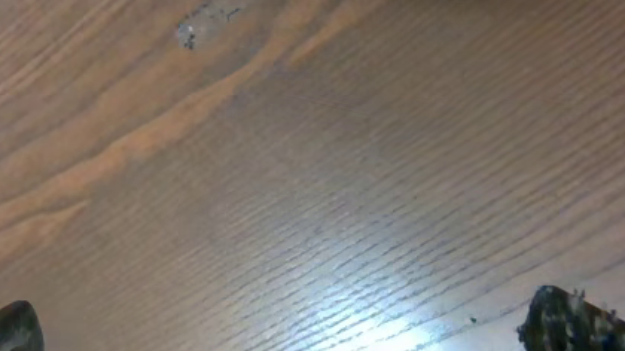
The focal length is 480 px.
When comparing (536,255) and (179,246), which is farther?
(179,246)

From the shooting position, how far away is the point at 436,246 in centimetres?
25.1

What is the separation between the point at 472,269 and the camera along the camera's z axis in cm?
25.1

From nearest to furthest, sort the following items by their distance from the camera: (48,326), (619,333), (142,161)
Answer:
1. (619,333)
2. (142,161)
3. (48,326)

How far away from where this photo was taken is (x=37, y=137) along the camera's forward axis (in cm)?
27.2

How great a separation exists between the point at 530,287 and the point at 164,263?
19.4 centimetres

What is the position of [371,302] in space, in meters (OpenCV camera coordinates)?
(0.030, 0.067, 0.260)

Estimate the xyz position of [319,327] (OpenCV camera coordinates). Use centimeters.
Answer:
(0.3, 8.3, 26.6)

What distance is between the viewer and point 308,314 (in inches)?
10.44

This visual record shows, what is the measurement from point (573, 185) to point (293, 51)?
14.9cm

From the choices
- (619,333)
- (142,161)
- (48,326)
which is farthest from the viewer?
(48,326)

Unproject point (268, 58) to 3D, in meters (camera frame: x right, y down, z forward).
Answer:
(-0.023, -0.061, 0.249)

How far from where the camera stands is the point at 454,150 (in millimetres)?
244

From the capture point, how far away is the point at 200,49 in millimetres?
253

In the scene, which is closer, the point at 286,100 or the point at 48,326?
the point at 286,100

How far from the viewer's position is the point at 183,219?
0.267 m

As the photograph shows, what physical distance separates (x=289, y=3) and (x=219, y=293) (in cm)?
16.2

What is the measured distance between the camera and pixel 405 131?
0.245m

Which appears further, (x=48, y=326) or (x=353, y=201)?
(x=48, y=326)

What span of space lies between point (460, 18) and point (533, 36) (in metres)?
0.034

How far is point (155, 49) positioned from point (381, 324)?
19.2cm

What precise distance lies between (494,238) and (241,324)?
0.142 m

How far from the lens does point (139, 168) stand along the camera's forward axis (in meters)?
0.266
